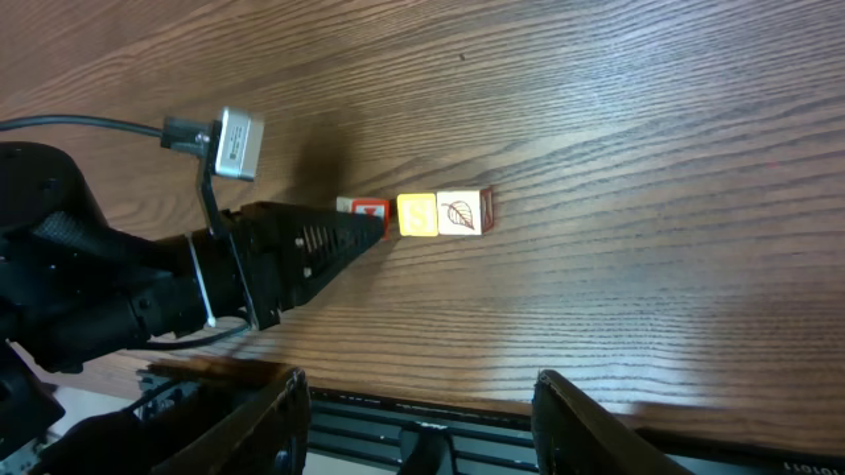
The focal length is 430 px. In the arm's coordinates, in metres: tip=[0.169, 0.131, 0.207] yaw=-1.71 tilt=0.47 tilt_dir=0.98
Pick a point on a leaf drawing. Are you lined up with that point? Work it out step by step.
Leaf drawing: pixel (458, 213)
Going straight down, the gripper lands at: (555, 221)
Offset right in the image: about -0.059 m
Offset up in the image: about 0.006 m
Image right, in the arm's axes = (cos(yaw), sin(yaw)) = (cos(-1.71), sin(-1.71)) = (-0.139, -0.990)
Image up, in the arm's axes = (-sin(yaw), cos(yaw)) = (0.990, -0.139)
Move = offset right * image right + offset up * image up = -0.059 * (-0.139, -0.990) + 0.006 * (0.990, -0.139) = (0.014, 0.058) m
Goal = tip + move = (0.169, 0.131) + (0.014, 0.058) = (0.183, 0.189) m
Length of the move = sqrt(0.014^2 + 0.058^2) = 0.060 m
Lined up (within 0.02 m)? 0.060 >= 0.02, so no
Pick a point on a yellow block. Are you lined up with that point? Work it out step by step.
Yellow block: pixel (417, 205)
Going straight down, the gripper lands at: (555, 221)
Offset right in the image: about -0.090 m
Offset up in the image: about 0.009 m
Image right, in the arm's axes = (cos(yaw), sin(yaw)) = (cos(-1.71), sin(-1.71)) = (-0.139, -0.990)
Image up, in the arm's axes = (-sin(yaw), cos(yaw)) = (0.990, -0.139)
Move = offset right * image right + offset up * image up = -0.090 * (-0.139, -0.990) + 0.009 * (0.990, -0.139) = (0.021, 0.088) m
Goal = tip + move = (0.169, 0.131) + (0.021, 0.088) = (0.190, 0.219) m
Length of the move = sqrt(0.021^2 + 0.088^2) = 0.090 m
Lined up (within 0.02 m)? 0.090 >= 0.02, so no
